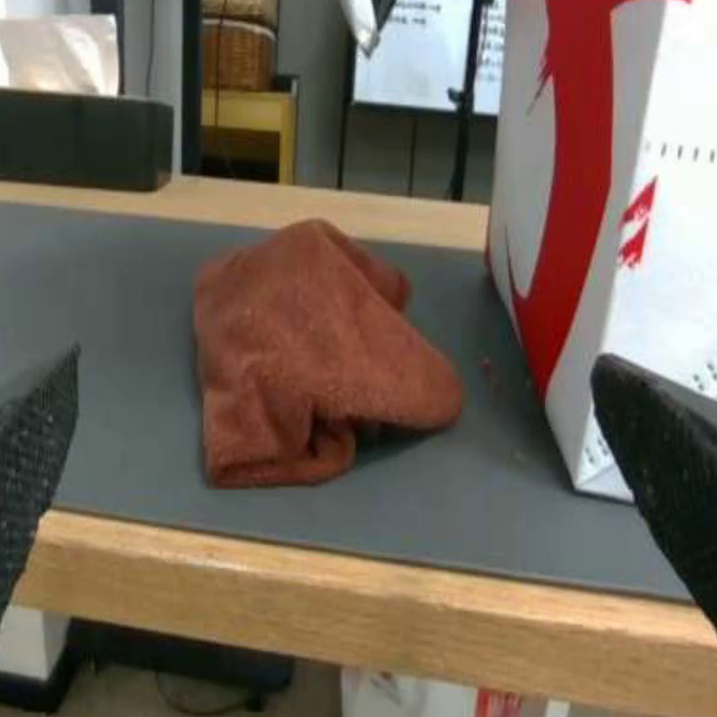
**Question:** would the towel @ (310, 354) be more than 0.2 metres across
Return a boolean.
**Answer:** false

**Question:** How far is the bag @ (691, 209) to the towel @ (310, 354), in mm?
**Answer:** about 134 millimetres

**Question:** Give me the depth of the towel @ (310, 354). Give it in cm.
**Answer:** about 22.9 centimetres

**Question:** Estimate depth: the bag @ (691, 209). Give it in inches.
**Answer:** about 8.0 inches

